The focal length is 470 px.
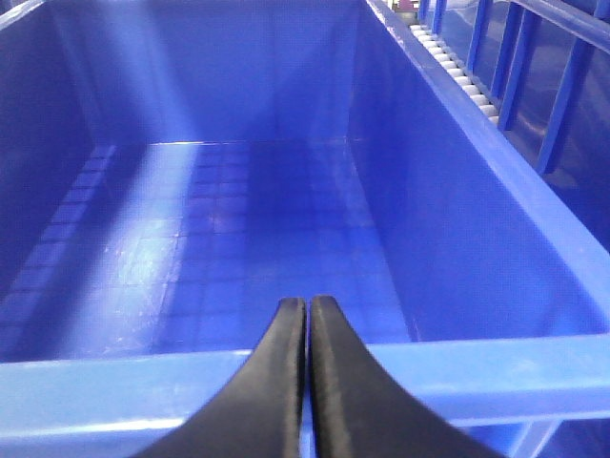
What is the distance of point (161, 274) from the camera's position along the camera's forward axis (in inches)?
15.52

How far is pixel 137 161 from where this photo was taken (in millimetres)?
543

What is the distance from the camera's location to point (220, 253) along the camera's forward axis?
1.363 ft

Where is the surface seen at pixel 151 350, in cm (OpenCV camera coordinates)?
(-10.7, 9.5, 33.1)

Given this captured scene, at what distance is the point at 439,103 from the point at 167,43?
34.0cm

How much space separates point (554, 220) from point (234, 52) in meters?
0.41

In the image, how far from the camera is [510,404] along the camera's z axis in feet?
0.42

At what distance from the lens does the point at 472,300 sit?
241 mm

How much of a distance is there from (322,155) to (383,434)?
50.0 centimetres

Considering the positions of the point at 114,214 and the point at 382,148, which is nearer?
the point at 382,148

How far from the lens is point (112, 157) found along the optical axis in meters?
0.55

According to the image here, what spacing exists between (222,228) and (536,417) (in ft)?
1.13

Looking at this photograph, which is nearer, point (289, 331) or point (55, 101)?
point (289, 331)

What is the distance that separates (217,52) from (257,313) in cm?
30.1

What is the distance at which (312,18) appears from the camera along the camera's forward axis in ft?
1.65

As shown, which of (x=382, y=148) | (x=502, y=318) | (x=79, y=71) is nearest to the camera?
(x=502, y=318)

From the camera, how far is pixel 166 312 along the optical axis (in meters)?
0.36

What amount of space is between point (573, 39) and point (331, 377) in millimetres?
464

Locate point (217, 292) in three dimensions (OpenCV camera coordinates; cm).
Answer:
(-6.9, 6.3, 37.7)

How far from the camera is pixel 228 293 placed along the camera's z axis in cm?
37.6

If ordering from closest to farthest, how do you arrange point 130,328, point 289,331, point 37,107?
1. point 289,331
2. point 130,328
3. point 37,107

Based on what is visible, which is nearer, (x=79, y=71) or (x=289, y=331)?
(x=289, y=331)

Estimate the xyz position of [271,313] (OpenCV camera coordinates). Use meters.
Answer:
(-0.026, 0.076, 0.358)
